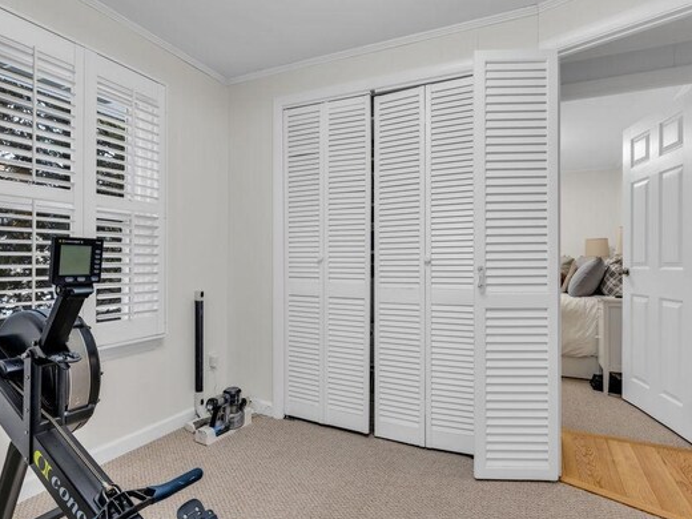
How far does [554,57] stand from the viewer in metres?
2.27

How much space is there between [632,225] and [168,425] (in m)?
3.68

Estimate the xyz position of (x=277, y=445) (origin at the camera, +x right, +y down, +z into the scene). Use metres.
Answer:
(-0.43, 1.15, 2.73)

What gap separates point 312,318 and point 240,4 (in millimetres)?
1963

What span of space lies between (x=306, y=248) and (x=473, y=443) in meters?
1.64

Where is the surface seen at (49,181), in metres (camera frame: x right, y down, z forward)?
(-1.46, -0.38, 2.20)

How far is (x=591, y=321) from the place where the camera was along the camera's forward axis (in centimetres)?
401

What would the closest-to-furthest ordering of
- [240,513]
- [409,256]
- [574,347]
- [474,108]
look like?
1. [240,513]
2. [474,108]
3. [409,256]
4. [574,347]

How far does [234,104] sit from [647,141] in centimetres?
313

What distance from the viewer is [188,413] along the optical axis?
3050 mm

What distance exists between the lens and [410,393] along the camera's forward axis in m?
2.76

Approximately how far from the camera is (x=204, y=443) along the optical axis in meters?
2.73

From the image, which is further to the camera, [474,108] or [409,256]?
[409,256]

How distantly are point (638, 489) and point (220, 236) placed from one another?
3.00 meters

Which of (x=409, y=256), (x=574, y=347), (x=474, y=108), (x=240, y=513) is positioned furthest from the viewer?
(x=574, y=347)

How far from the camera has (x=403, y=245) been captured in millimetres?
2806

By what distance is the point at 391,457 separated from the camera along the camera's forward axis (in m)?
2.58

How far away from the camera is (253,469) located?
242 cm

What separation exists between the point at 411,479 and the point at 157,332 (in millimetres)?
1745

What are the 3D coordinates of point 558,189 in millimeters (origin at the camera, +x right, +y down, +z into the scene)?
(1102, -362, 2269)

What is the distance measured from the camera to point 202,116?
10.5ft

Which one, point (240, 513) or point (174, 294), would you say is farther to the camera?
point (174, 294)
